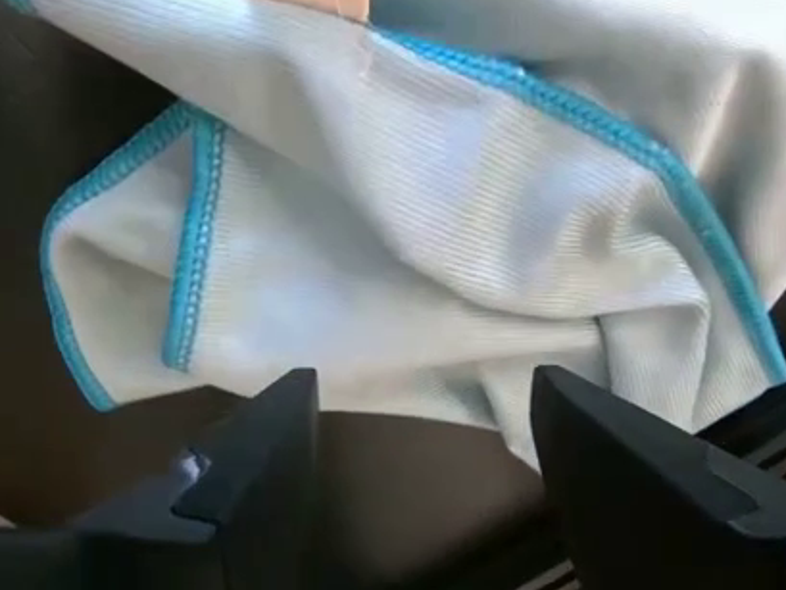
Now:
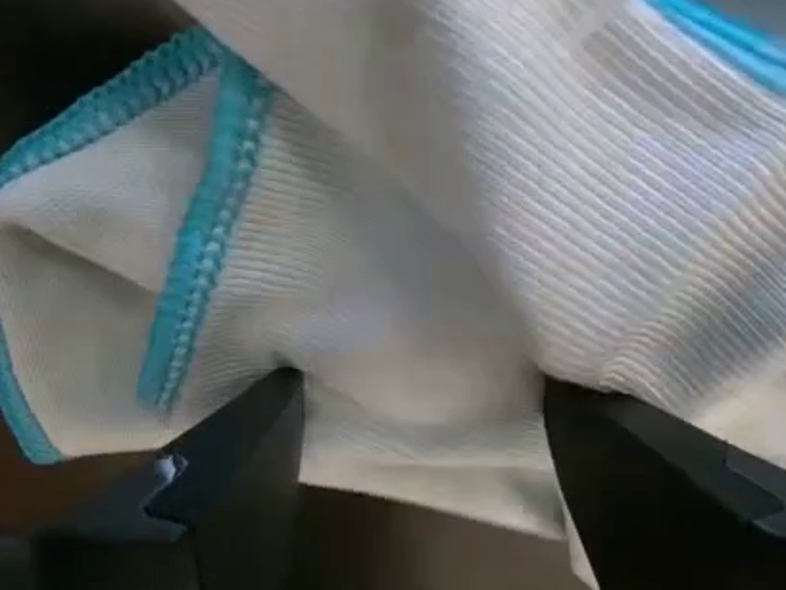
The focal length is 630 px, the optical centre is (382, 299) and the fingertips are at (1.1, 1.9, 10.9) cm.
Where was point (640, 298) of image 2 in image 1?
[466, 224]
